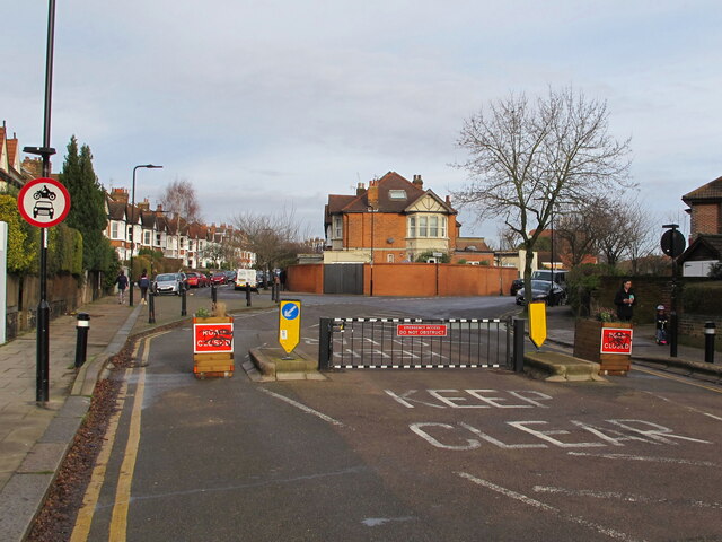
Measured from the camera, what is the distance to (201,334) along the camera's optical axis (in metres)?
11.1

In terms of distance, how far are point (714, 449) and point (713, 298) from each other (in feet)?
38.8

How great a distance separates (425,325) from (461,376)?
114 centimetres

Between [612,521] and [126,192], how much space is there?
74.6 metres

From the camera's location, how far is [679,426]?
26.8ft

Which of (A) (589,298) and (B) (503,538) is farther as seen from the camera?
(A) (589,298)

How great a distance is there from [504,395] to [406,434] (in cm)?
295

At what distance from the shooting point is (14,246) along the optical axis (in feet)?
50.6

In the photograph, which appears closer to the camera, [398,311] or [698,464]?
[698,464]

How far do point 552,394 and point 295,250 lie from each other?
2457 inches

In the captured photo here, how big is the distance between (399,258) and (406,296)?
12516mm

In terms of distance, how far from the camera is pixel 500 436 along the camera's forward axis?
24.3 feet

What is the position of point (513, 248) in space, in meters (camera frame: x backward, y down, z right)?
(-78.19, -2.57, 17.85)

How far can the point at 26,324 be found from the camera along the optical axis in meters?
16.7

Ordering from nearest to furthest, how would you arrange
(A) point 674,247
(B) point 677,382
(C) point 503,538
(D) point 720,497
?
1. (C) point 503,538
2. (D) point 720,497
3. (B) point 677,382
4. (A) point 674,247

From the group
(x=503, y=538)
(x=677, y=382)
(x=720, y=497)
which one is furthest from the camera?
(x=677, y=382)

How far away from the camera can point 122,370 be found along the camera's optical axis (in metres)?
12.1

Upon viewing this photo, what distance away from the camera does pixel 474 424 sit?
802 centimetres

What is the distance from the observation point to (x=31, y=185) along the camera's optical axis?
27.8ft

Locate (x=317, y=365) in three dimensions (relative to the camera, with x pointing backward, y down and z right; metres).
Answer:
(-11.69, 1.64, -0.76)

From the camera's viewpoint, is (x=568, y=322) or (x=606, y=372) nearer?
(x=606, y=372)

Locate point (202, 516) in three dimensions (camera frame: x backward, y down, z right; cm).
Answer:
(-491, 180, -116)

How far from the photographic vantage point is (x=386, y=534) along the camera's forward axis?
4559 millimetres
